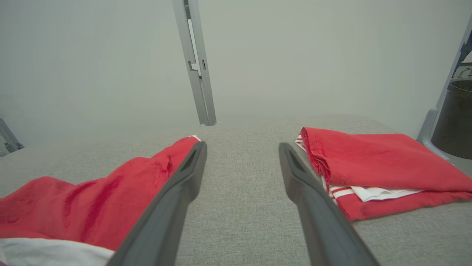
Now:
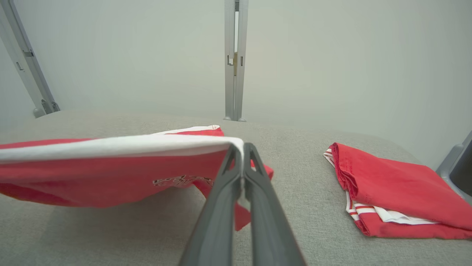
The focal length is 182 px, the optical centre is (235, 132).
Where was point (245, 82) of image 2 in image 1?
[213, 85]
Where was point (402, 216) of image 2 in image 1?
[382, 191]
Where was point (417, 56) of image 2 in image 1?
[374, 30]
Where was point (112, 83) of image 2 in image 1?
[75, 112]
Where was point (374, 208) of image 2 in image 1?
[352, 188]
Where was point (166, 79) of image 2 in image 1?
[131, 97]
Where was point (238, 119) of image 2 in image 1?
[213, 124]
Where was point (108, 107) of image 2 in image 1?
[76, 137]
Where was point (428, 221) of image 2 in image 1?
[412, 191]
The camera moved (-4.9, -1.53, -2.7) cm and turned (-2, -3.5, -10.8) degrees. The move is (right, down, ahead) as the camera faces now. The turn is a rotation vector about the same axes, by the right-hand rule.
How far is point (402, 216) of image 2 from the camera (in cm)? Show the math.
In image 1: (382, 191)
Lens distortion: too large to triangulate
Estimated depth ≈ 23.9 cm
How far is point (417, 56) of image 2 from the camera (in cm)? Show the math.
In image 1: (374, 30)
Lens distortion: too large to triangulate
Estimated depth ≈ 60.4 cm
